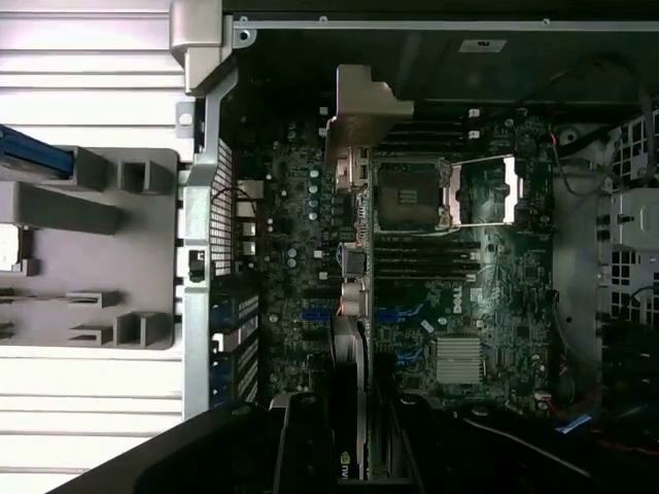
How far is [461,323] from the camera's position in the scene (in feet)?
1.298

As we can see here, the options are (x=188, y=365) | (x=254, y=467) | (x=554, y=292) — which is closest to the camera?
(x=254, y=467)

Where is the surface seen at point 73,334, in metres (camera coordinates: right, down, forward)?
(-0.257, 0.084, 0.405)

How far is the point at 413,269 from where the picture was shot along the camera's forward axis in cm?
39.6

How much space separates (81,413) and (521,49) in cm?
52.6

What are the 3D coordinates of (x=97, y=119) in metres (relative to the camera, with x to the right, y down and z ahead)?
(-0.246, -0.140, 0.426)

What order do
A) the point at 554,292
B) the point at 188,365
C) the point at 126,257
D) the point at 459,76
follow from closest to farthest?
the point at 188,365, the point at 459,76, the point at 554,292, the point at 126,257

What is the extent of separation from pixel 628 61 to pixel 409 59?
0.159 meters

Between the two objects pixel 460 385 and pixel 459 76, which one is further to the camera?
pixel 460 385

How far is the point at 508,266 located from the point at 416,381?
5.67 inches

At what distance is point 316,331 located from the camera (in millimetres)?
398

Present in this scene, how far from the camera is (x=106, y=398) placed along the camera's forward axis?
0.420 meters

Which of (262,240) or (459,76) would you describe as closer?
(459,76)

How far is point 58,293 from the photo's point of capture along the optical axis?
1.368ft

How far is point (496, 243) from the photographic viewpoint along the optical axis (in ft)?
1.297

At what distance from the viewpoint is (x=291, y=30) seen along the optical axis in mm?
255

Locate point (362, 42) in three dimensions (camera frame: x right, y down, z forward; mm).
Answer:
(24, -143, 275)

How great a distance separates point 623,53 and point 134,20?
451mm

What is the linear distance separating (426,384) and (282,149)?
10.66 inches

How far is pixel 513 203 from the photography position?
1.137ft

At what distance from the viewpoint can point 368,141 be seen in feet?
0.465

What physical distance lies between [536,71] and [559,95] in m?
0.066

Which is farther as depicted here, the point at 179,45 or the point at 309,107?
the point at 309,107
